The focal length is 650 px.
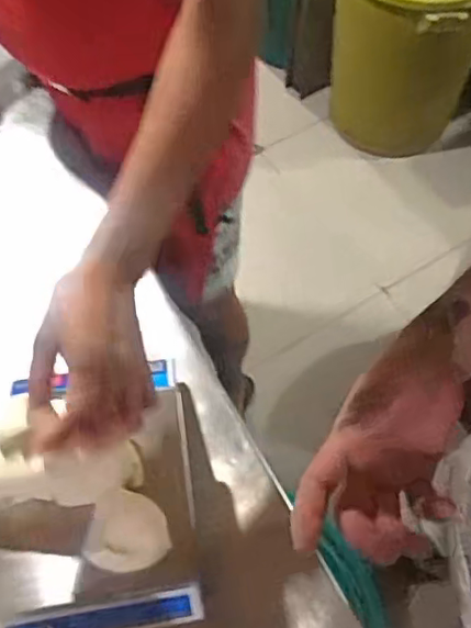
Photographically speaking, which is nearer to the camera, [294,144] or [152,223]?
[152,223]

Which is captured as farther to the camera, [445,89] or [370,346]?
[445,89]

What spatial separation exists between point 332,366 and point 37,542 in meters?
1.07

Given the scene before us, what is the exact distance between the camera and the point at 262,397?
152.9 cm

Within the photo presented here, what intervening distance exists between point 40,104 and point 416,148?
124.6 cm

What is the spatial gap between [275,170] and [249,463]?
1.30m

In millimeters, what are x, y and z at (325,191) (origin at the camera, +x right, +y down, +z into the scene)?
(256, -347, 1840)

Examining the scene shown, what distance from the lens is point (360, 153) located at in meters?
1.88

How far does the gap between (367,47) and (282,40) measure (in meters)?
0.32

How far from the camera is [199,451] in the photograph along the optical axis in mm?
665

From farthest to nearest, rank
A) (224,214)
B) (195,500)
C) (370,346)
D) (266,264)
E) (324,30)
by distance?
(324,30) → (266,264) → (370,346) → (224,214) → (195,500)

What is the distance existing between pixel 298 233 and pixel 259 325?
0.31 meters

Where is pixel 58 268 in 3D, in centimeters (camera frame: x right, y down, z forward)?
(-24.5, -6.4, 91.8)

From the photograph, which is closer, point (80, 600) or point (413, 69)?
point (80, 600)

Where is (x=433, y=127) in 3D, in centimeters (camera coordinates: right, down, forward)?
(57.7, -54.3, 188.2)

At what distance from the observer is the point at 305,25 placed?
1.87 m

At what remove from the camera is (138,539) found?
53.3cm

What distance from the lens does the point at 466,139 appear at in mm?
1909

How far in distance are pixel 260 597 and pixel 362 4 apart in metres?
1.34

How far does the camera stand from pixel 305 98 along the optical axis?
208.5 cm

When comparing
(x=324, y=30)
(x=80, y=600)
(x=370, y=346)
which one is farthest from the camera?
(x=324, y=30)

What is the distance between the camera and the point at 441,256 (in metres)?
1.70

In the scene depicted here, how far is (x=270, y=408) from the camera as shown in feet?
4.95
